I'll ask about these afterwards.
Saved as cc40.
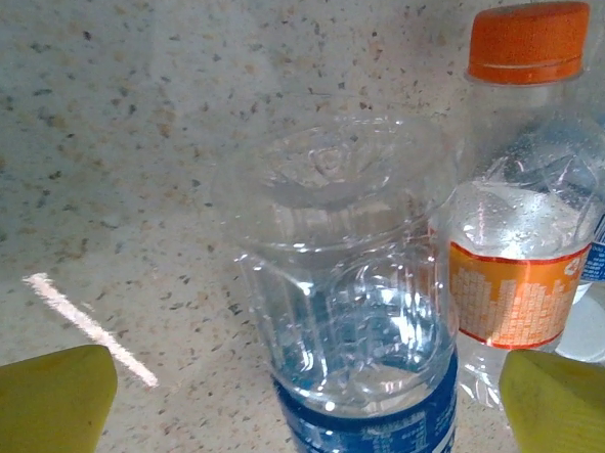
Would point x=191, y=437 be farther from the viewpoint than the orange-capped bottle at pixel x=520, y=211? yep
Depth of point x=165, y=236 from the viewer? 12.6 cm
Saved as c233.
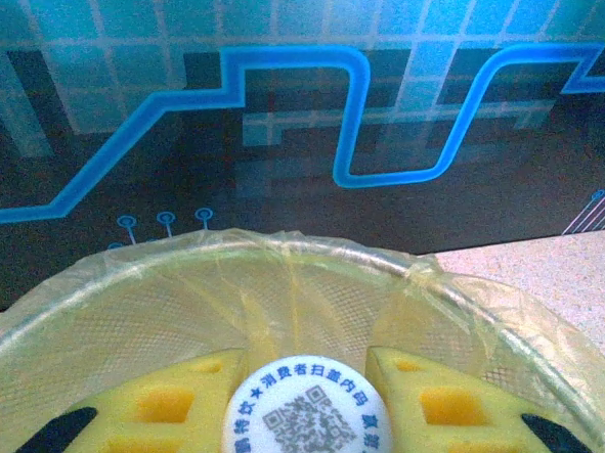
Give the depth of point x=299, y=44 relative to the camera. 28.8 cm
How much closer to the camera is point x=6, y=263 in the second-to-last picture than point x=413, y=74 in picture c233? 21.9 cm
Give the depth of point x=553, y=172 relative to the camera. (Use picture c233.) 47.7 cm
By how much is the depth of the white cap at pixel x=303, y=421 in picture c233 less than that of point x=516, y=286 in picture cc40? 6.5 cm
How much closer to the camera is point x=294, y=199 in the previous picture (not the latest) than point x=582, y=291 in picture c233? 39.7 cm
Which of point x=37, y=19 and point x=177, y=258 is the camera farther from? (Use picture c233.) point x=37, y=19
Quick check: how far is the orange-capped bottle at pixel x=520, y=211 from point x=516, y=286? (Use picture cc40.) 2.7 cm
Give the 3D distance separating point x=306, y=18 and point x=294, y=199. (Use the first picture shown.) 5.8 cm
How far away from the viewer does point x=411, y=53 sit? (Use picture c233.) 31.4 cm
